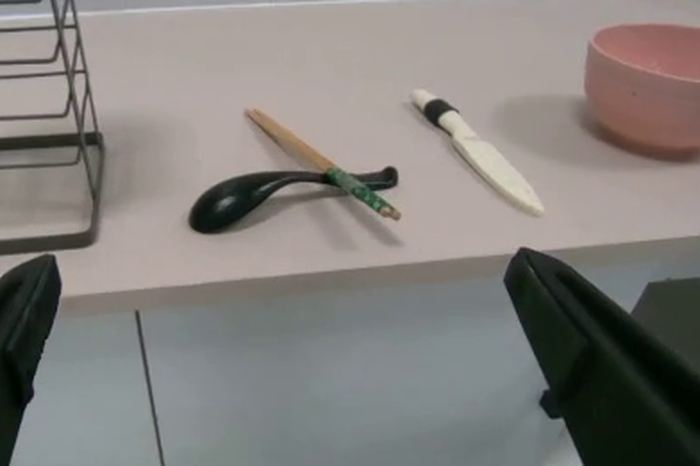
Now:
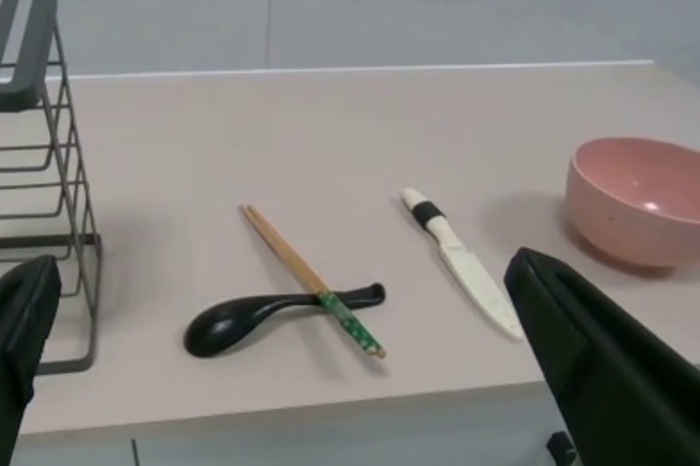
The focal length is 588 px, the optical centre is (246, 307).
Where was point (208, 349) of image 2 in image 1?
[212, 224]
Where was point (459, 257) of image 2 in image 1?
[474, 145]
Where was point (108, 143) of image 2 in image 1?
[110, 65]
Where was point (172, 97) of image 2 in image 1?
[175, 26]
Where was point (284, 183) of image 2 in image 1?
[291, 92]
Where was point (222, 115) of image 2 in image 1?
[226, 39]
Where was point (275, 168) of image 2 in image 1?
[281, 80]
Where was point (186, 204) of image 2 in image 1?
[190, 110]
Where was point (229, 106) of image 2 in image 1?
[233, 32]
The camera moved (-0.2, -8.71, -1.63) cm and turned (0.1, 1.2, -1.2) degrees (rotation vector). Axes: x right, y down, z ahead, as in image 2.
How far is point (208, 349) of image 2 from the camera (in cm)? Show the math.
Match in image 1: (212, 224)
Lens distortion: small
Corrected for the turn = (212, 224) rotated by (-0.1, -1.2, 1.2) degrees = (201, 224)
Parallax in y = 224 - 349 = -125 px
Pixels from centre = 224 - 307 = -83 px
Depth = (focal length * move down - pixels from centre * move ahead) / parallax = (588 * (-8.71) - (-83) * (-1.63)) / (-125) = (-5121.48 - 135.29) / (-125) = -5256.77 / (-125) = 42.1 cm
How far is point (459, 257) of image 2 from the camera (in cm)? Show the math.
Match in image 1: (474, 145)
Lens distortion: small
Corrected for the turn = (474, 145) rotated by (-0.1, -1.2, 1.2) degrees = (463, 152)
Parallax in y = 152 - 257 = -105 px
Pixels from centre = 152 - 307 = -155 px
Depth = (focal length * move down - pixels from centre * move ahead) / parallax = (588 * (-8.71) - (-155) * (-1.63)) / (-105) = (-5121.48 - 252.65) / (-105) = -5374.13 / (-105) = 51.2 cm
